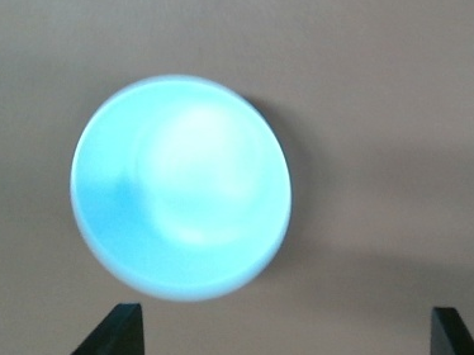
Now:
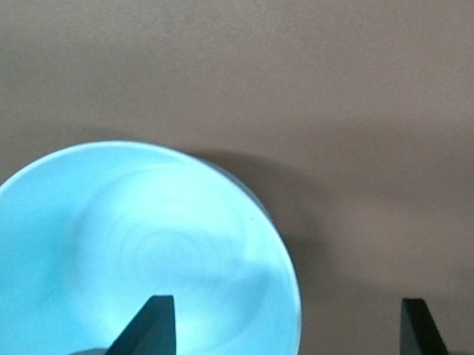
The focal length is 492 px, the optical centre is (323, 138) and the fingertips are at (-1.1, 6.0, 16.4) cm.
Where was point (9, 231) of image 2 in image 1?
[98, 153]
